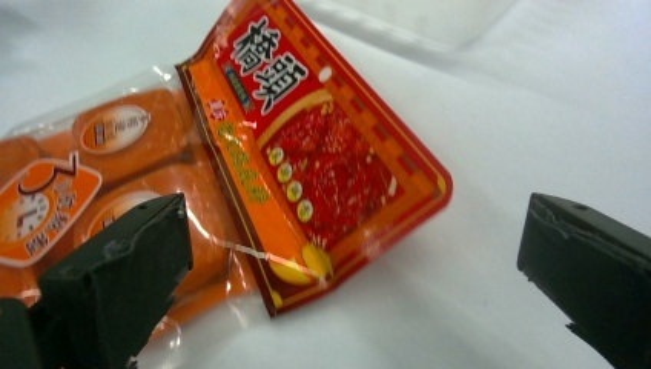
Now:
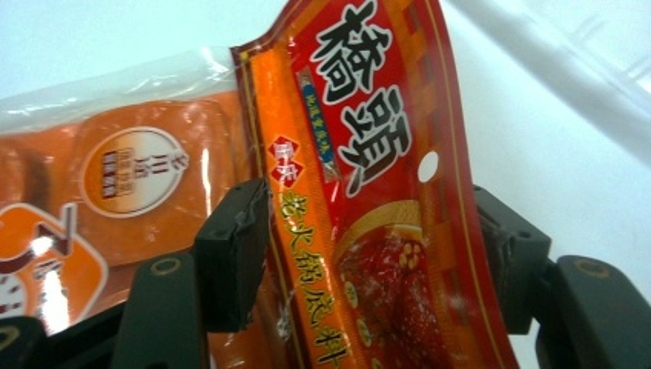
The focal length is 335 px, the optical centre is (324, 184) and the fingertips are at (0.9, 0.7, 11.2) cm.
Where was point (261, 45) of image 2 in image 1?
[195, 58]
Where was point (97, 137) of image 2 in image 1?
[88, 119]
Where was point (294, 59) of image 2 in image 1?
[218, 59]
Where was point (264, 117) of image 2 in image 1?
[201, 92]
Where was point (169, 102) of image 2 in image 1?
[135, 94]
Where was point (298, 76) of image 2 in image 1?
[222, 66]
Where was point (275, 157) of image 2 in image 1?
[210, 108]
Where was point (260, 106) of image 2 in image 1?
[197, 88]
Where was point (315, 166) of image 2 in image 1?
[238, 107]
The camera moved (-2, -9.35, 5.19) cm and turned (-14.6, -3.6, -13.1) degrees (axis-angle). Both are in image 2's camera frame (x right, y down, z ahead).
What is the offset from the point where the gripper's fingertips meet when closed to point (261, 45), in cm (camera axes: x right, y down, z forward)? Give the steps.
Match in image 1: (195, 58)
Lens distortion: small
With the camera's turn undone = (195, 58) rotated by (14.6, 3.6, 13.1) degrees = (247, -77)
Disparity in y = -77 - 45 = -122 px
Pixels from centre = -77 - 184 = -261 px
Depth = (focal length * move down - pixels from centre * move ahead) / disparity = (335 * (-9.35) - (-261) * 5.19) / (-122) = (-3132.25 - (-1354.59)) / (-122) = -1777.66 / (-122) = 14.6 cm
Right of the camera = (x - centre x) * depth / focal length = (261 - 324) * 14.6 / 335 = -2.7 cm
Down from the camera = (y - centre y) * depth / focal length = (45 - 184) * 14.6 / 335 = -6.1 cm
Offset = (right, down, depth) - fingertips = (-2.7, -6.1, 14.6) - (0.9, 0.7, 11.2) = (-3.6, -6.8, 3.4) cm
Between the fingers? no
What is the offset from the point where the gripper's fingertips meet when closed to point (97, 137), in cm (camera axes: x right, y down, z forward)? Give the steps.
Match in image 1: (88, 119)
Lens distortion: small
With the camera's turn undone = (88, 119) rotated by (14.6, 3.6, 13.1) degrees = (127, -26)
Disparity in y = -26 - 137 = -163 px
Pixels from centre = -26 - 184 = -210 px
Depth = (focal length * move down - pixels from centre * move ahead) / disparity = (335 * (-9.35) - (-210) * 5.19) / (-163) = (-3132.25 - (-1089.9)) / (-163) = -2042.35 / (-163) = 12.5 cm
Right of the camera = (x - centre x) * depth / focal length = (97 - 324) * 12.5 / 335 = -8.5 cm
Down from the camera = (y - centre y) * depth / focal length = (137 - 184) * 12.5 / 335 = -1.8 cm
Offset = (right, down, depth) - fingertips = (-8.5, -1.8, 12.5) - (0.9, 0.7, 11.2) = (-9.4, -2.5, 1.3) cm
Between the fingers? no
